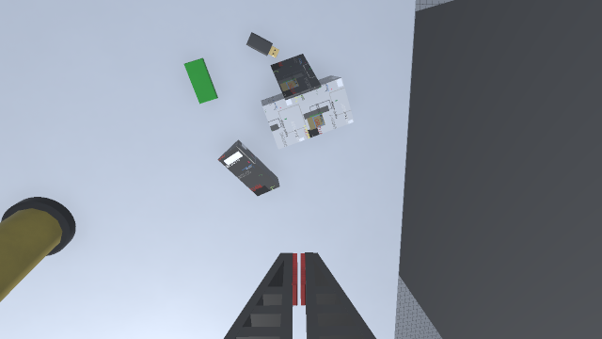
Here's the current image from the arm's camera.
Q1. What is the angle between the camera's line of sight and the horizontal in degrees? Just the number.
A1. 70

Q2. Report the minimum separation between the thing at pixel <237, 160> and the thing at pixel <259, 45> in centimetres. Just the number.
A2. 12.8

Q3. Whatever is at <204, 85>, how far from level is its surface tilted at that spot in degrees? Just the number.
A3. 0

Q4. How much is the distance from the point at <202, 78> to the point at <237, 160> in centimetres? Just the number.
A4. 12.4

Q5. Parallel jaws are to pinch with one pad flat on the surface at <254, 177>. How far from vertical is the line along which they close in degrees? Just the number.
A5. 41

